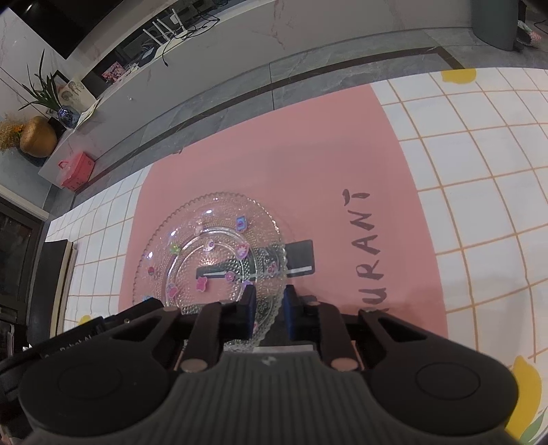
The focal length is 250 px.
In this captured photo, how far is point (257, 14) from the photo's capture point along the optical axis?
80.3 centimetres

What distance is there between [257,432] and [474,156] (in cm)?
22.2

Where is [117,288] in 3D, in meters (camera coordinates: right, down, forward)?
(-0.175, 0.066, 0.252)

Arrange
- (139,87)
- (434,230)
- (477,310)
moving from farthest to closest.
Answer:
1. (139,87)
2. (434,230)
3. (477,310)

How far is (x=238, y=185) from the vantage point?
0.767 feet

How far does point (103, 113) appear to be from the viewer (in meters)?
1.16

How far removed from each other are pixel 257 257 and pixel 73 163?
6.092 ft

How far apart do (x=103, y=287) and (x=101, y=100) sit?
1.49 m

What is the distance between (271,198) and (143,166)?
1.13m

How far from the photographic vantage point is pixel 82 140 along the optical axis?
4.281ft

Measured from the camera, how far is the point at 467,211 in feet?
0.46

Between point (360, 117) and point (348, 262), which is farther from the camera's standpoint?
point (360, 117)

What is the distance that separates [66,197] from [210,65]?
1560 millimetres

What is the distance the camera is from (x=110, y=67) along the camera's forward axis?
1.12 m

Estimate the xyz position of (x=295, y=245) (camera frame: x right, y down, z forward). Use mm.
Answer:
(18, 11, 186)

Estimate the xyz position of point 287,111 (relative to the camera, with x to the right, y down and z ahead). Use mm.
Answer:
(18, -126, 250)

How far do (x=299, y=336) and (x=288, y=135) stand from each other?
0.636 feet

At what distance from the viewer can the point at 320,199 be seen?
19.3 cm

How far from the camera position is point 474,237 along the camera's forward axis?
0.13 meters

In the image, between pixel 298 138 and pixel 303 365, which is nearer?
pixel 303 365

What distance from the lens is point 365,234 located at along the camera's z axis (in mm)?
168

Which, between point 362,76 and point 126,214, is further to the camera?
point 362,76

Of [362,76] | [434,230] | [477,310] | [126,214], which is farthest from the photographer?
[362,76]
